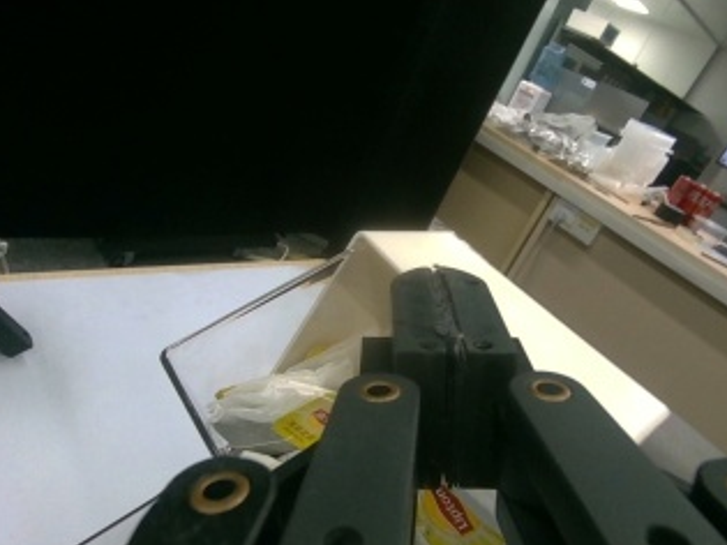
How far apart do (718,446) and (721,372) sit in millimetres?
208

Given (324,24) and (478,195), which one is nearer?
(324,24)

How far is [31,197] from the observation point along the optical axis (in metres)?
0.771

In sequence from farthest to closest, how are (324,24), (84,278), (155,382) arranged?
(324,24) > (84,278) > (155,382)

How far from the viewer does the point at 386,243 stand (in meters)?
0.226

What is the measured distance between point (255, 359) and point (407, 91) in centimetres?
92.6

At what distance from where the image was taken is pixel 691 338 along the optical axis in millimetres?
1355

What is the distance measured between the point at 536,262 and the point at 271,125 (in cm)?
108.8

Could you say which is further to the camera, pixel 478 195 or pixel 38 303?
pixel 478 195

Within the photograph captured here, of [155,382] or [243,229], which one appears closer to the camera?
[155,382]

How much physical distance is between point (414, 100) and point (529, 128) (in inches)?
35.72

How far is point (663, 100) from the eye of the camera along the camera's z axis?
3.714 metres

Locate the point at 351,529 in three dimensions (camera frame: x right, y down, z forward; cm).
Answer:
(-0.1, 2.5, 4.8)

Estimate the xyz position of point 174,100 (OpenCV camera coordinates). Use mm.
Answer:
(-297, -271, 802)

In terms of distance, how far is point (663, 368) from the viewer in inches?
55.68

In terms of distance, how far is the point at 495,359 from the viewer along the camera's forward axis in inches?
3.13

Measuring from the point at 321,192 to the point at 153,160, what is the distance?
0.365 meters

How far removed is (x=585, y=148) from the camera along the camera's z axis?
172.7 cm

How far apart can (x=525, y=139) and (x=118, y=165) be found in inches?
56.23

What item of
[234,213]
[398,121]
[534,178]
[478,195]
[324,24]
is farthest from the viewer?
[478,195]

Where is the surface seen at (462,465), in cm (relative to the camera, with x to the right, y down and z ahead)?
(1.6, 3.2, 8.1)

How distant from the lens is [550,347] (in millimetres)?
200

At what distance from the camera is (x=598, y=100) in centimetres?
363.7
